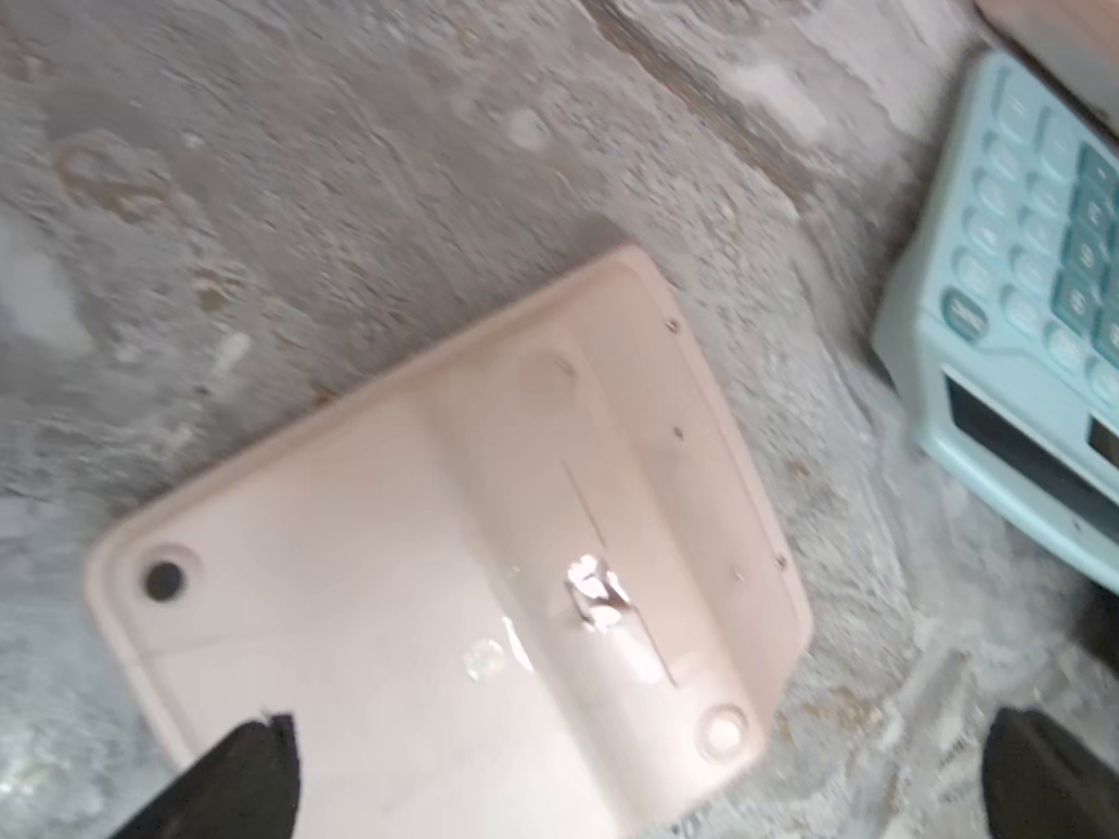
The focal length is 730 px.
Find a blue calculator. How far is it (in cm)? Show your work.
Pixel: (1030, 310)
Opposite edges: (1028, 535), (1031, 72)
Span in pixels = sqrt((1031 - 1028)^2 + (535 - 72)^2) = 463 px
True span ≈ 14.6 cm
Distance from the camera = focal length * true span / span in pixels = 730 * 14.6 / 463 = 23.0 cm
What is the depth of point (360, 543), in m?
0.15
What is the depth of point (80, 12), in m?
0.15
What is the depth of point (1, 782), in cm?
14.2
